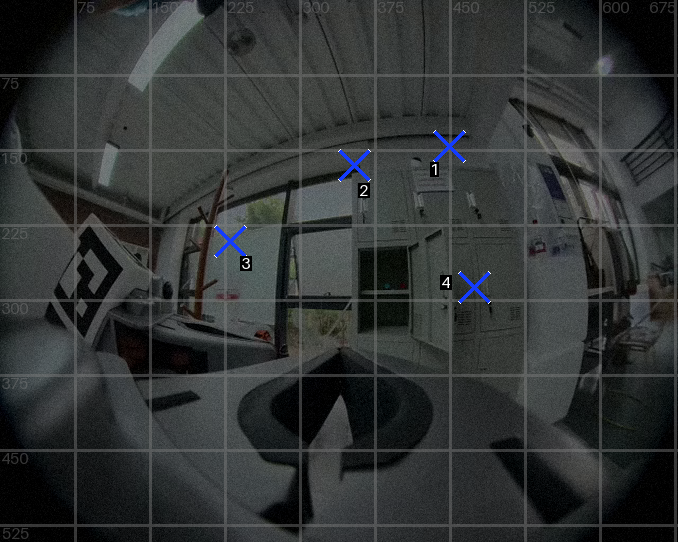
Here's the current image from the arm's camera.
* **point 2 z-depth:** 1.69 m
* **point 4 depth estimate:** 0.60 m
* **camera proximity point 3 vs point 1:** Point 1
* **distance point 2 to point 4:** 1.75 m
